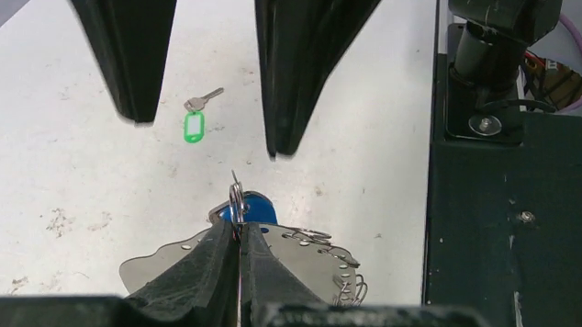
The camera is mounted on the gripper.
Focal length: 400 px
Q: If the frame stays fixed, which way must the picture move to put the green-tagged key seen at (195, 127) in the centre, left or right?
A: right
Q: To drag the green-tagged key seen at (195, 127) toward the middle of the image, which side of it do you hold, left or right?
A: right
